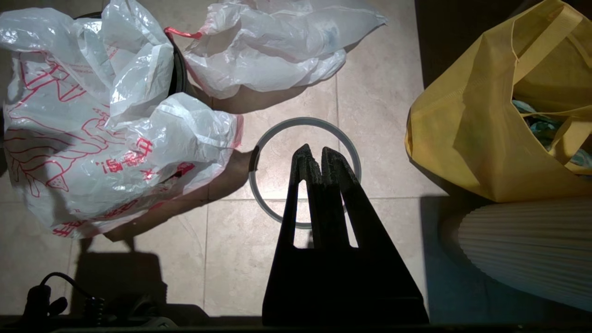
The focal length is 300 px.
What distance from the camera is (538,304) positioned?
1.939 ft

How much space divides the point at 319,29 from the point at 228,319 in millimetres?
617

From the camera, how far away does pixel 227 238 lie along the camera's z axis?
629 millimetres

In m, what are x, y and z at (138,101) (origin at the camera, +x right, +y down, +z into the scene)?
(-0.196, -0.080, 0.361)

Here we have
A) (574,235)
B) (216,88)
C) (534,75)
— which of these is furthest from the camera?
(216,88)

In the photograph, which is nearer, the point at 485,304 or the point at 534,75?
the point at 534,75

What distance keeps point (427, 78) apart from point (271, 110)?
1.196 feet

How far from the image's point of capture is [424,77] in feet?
2.223

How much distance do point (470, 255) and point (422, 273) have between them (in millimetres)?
125

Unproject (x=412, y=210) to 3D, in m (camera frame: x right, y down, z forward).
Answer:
(0.240, 0.093, 0.623)

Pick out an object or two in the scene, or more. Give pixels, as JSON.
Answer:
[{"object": "grey hoop", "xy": [259, 175]}]

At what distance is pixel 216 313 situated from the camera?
1.991 ft

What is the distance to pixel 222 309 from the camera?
1.994 ft

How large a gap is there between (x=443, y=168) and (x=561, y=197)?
19.0cm

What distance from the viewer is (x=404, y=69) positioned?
67.8 cm

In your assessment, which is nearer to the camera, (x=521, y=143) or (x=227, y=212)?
(x=521, y=143)

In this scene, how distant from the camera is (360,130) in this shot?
650 millimetres

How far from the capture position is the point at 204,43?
501 mm
